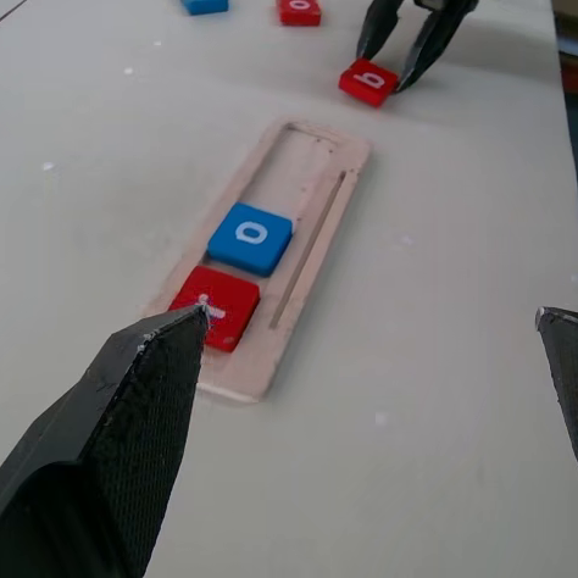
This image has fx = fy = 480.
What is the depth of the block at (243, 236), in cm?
23.3
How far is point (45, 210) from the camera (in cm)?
23.5
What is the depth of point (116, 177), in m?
0.252
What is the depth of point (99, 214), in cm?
23.7
